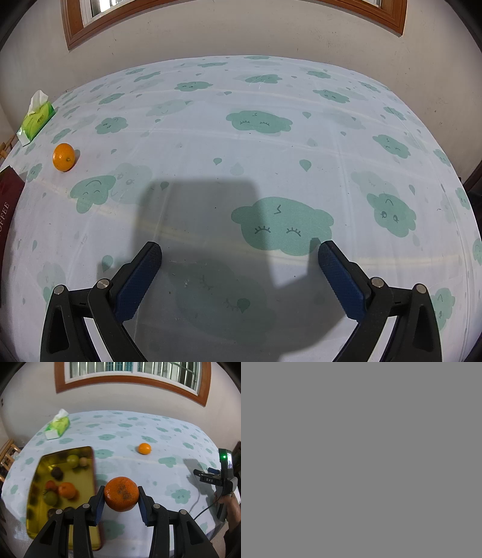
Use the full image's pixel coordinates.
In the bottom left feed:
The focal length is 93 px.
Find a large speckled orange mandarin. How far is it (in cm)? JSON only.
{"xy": [121, 494], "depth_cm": 9.2}
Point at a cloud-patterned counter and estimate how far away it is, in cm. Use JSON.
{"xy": [173, 446], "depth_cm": 32.8}
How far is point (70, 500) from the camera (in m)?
0.183
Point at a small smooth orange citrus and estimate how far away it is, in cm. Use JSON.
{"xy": [144, 448], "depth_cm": 27.0}
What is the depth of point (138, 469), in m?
0.251
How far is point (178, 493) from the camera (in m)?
0.203
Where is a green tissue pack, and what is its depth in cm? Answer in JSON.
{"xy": [58, 427], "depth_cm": 32.8}
